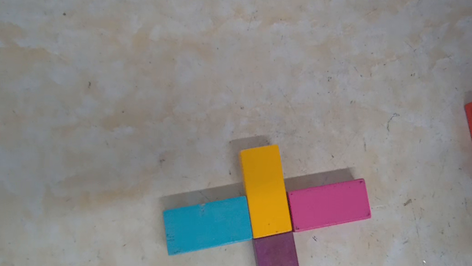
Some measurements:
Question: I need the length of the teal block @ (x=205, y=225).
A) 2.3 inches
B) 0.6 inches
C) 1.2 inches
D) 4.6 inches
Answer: A)

